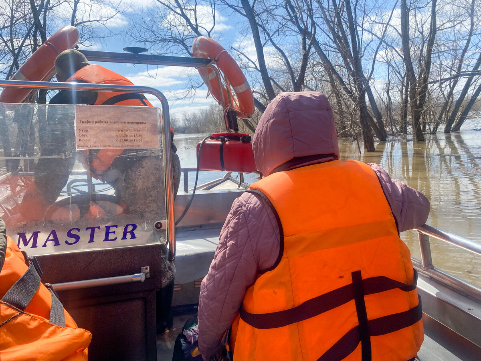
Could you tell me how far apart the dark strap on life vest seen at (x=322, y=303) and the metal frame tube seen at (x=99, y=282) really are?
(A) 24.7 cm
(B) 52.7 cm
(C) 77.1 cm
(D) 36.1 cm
C
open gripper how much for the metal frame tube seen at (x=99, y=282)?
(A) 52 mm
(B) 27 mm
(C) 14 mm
B
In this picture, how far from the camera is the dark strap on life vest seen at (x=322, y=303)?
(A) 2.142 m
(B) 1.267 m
B
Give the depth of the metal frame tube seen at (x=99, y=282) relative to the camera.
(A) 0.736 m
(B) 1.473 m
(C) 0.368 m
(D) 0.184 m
B
